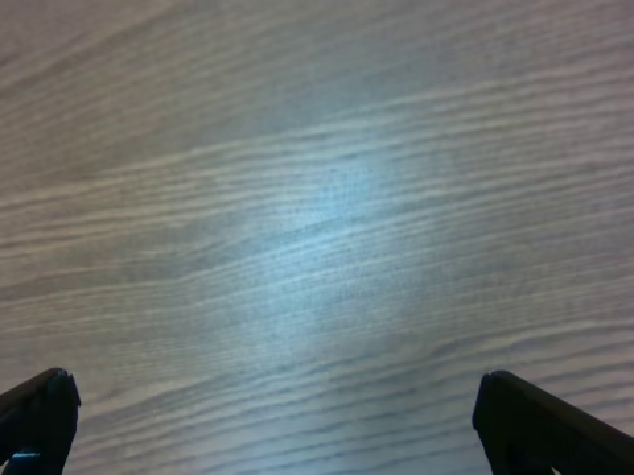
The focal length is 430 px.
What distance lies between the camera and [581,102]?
288mm

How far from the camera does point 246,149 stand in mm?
306

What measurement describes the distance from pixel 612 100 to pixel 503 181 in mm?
83

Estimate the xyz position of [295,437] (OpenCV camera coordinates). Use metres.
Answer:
(-0.015, 0.132, 0.283)

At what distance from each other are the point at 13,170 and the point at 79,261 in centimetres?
9.9

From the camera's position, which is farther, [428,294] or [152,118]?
[152,118]

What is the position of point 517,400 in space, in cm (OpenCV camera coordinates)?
(3.7, 3.1, 8.4)

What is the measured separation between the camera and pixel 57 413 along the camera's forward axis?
0.083 meters

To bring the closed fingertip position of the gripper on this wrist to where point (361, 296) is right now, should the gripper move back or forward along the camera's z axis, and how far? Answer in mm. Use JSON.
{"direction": "forward", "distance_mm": 194}

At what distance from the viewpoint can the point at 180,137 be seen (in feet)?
1.023

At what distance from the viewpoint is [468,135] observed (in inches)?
11.52

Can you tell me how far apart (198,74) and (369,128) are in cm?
13.5

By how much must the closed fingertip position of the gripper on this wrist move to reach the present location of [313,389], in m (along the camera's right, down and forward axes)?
(0.006, 0.066, 0.190)

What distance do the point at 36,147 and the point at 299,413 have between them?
11.36 inches

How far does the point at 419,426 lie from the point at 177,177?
0.236m

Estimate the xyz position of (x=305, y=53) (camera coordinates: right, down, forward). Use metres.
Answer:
(-0.009, -0.133, 0.309)

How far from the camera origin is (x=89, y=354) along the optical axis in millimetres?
302

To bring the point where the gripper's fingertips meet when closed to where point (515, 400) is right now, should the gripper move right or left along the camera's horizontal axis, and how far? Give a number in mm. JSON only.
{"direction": "right", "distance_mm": 47}

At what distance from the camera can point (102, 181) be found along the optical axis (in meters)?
0.314

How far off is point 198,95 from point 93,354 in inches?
8.19

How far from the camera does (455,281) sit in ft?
0.931

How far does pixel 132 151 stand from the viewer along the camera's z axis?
12.38 inches

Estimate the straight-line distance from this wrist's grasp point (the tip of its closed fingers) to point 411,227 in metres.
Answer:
0.212

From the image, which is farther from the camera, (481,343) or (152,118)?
(152,118)
